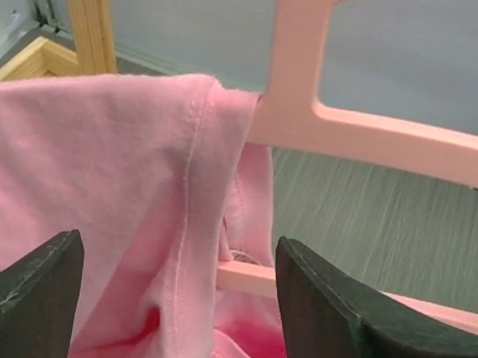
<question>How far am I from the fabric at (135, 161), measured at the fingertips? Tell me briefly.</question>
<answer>Distance from the fingertips to the fabric at (135, 161): 0.048 m.</answer>
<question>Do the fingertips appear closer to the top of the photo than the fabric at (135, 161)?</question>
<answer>No.</answer>
